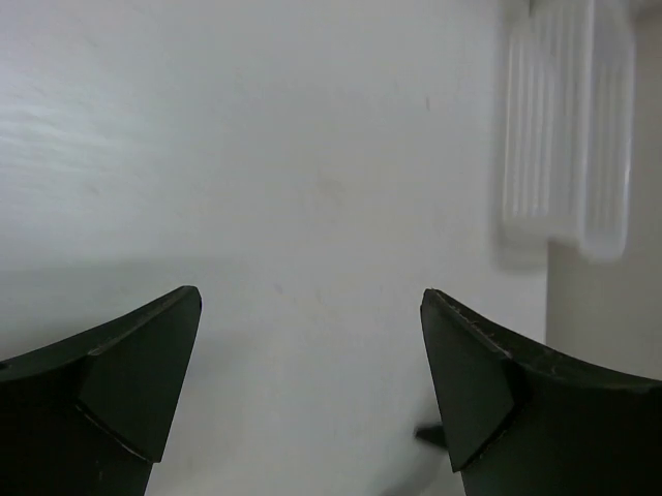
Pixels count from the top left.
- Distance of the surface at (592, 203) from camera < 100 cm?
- Yes
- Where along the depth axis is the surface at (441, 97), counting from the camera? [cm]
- From the viewpoint of this photo, the surface at (441, 97) is 42.9 cm away.
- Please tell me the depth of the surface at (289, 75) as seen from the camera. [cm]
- The depth of the surface at (289, 75) is 28.7 cm.
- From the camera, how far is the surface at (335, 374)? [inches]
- The z-distance from the camera to the surface at (335, 374) is 12.9 in.
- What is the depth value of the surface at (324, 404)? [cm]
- The surface at (324, 404) lies at roughly 31.9 cm from the camera.
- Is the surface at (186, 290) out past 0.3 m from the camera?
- No
